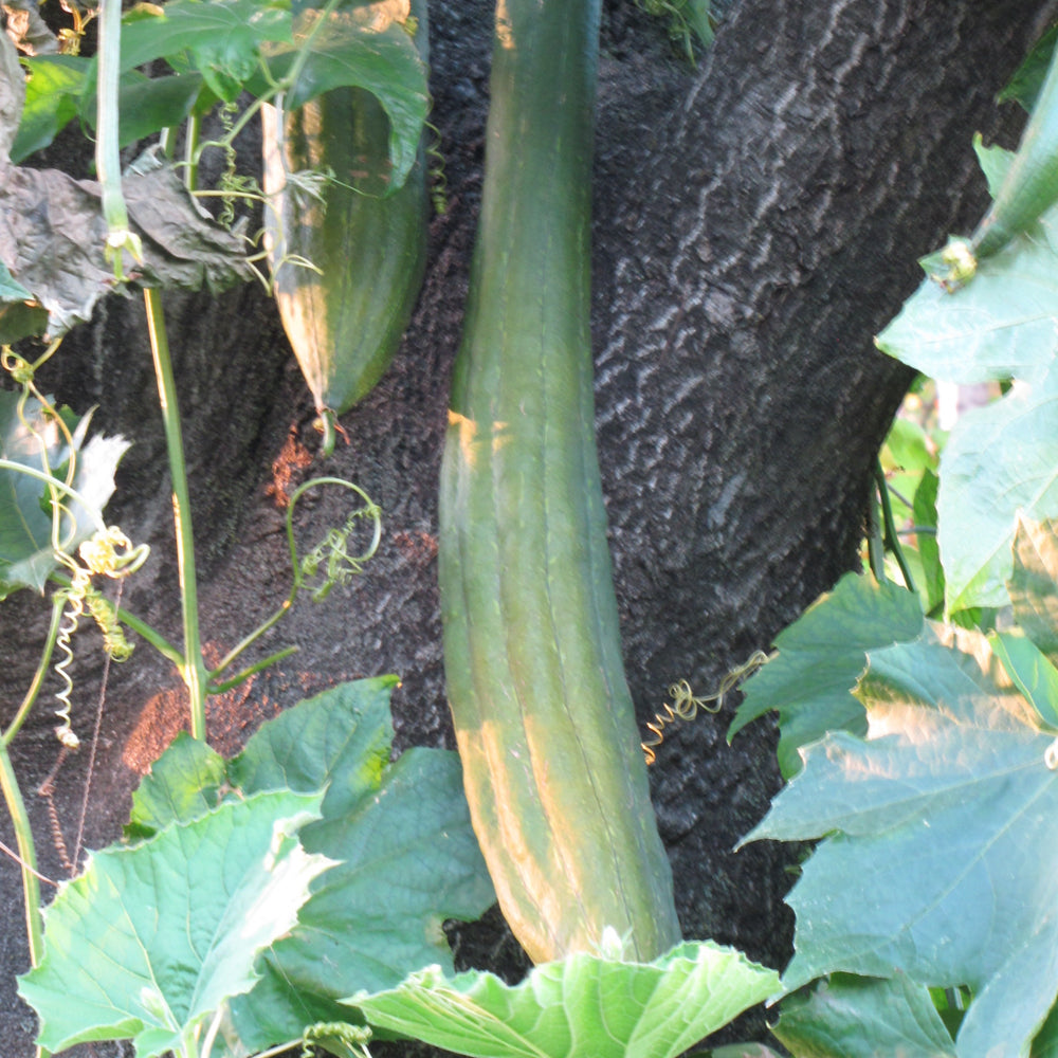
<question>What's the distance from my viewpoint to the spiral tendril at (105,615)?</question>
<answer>871 millimetres</answer>
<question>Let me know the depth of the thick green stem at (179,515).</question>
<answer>897 millimetres</answer>
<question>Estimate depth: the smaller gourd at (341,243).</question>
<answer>897 millimetres</answer>
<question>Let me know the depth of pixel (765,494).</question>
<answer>972 millimetres</answer>
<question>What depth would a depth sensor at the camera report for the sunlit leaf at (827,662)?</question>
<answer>920 millimetres</answer>
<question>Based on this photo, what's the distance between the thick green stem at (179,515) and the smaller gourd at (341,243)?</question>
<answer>171 millimetres</answer>
